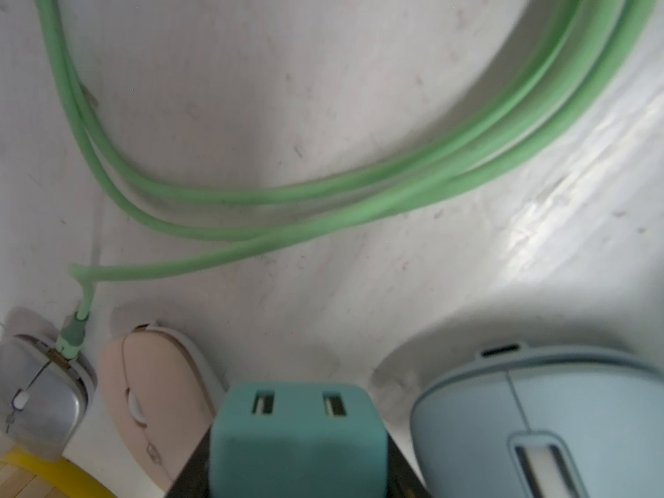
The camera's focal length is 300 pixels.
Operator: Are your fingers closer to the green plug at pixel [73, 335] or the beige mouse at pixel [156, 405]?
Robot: The beige mouse.
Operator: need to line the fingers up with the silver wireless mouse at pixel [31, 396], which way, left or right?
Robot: Left.
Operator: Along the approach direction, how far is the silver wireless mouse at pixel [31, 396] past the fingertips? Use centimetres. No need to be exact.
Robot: 4 centimetres.
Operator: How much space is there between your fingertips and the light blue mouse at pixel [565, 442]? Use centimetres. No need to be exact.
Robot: 7 centimetres.
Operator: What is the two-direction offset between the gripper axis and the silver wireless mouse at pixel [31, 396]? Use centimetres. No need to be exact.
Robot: 13 centimetres to the left, then 4 centimetres down.
